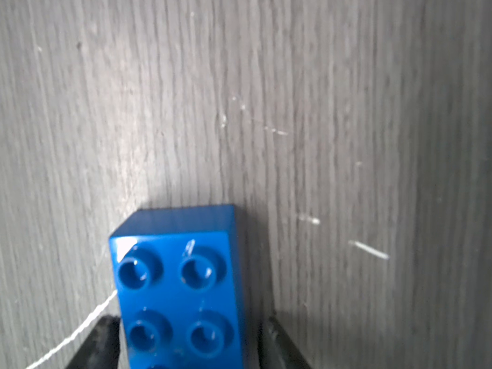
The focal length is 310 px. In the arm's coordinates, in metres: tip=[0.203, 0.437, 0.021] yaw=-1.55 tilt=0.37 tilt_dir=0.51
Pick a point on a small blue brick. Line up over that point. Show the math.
Small blue brick: pixel (175, 254)
Spot straight below the gripper: (205, 331)
Gap right in the image ≈ -0.004 m
Gap up in the image ≈ 0.030 m
Image right, in the arm's axes = (cos(yaw), sin(yaw)) = (cos(-1.55), sin(-1.55)) = (0.021, -1.000)
Image up, in the arm's axes = (-sin(yaw), cos(yaw)) = (1.000, 0.021)
Move = gap right * image right + gap up * image up = -0.004 * (0.021, -1.000) + 0.030 * (1.000, 0.021) = (0.030, 0.005) m
New position = tip + move = (0.203, 0.437) + (0.030, 0.005) = (0.233, 0.442) m
Length of the move = sqrt(0.030^2 + 0.005^2) = 0.030 m
Lined up before the move (within 0.02 m)? 0.030 >= 0.02, so no
